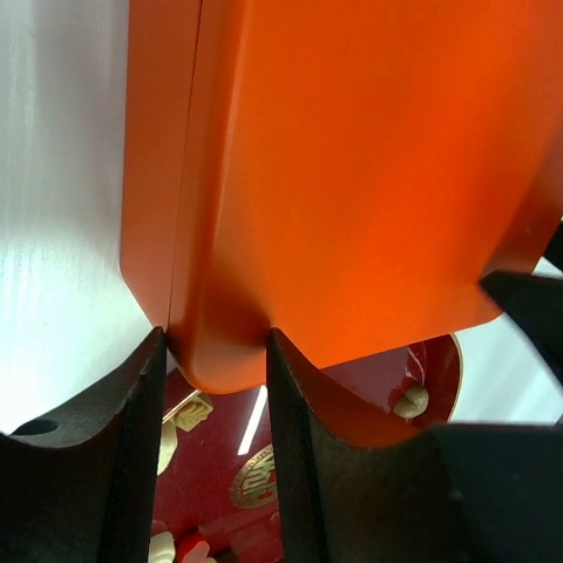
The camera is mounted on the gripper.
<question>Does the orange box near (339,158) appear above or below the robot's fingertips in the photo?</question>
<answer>above</answer>
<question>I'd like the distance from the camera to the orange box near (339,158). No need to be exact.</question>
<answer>~11 cm</answer>
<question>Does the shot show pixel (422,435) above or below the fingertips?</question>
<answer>below</answer>
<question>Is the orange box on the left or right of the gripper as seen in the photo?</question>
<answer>right</answer>
